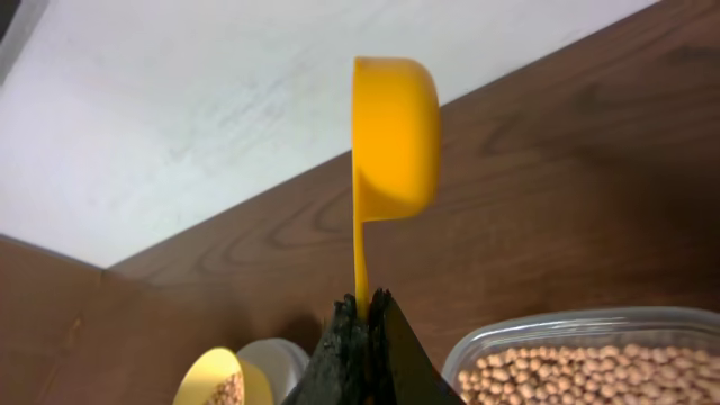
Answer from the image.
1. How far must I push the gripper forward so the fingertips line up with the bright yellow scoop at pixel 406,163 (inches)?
1.4 inches.
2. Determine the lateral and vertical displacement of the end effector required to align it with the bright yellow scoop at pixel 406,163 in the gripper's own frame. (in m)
Right by 0.016 metres, up by 0.034 metres.
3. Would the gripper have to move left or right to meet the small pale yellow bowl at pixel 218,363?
Left.
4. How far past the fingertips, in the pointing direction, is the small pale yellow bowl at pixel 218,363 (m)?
0.189 metres.
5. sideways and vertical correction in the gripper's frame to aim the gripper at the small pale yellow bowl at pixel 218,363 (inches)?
Left by 5.4 inches, down by 8.9 inches.
